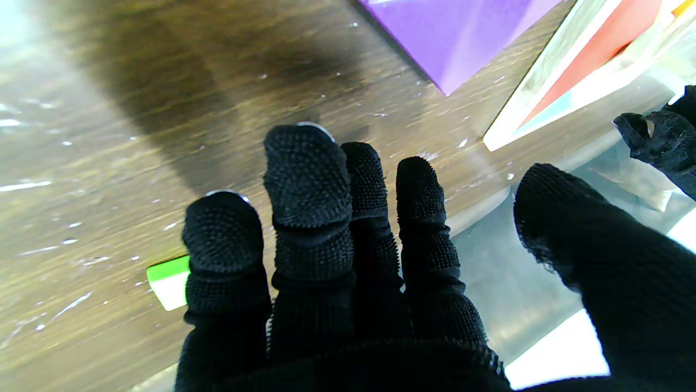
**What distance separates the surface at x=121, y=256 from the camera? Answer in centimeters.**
12.1cm

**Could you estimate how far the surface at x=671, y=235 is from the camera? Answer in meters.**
0.543m

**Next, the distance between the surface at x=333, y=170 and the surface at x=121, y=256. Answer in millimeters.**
114mm

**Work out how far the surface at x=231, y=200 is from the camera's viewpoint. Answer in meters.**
0.075m

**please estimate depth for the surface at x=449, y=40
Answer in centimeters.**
9.3cm

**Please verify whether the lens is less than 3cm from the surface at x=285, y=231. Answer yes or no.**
No

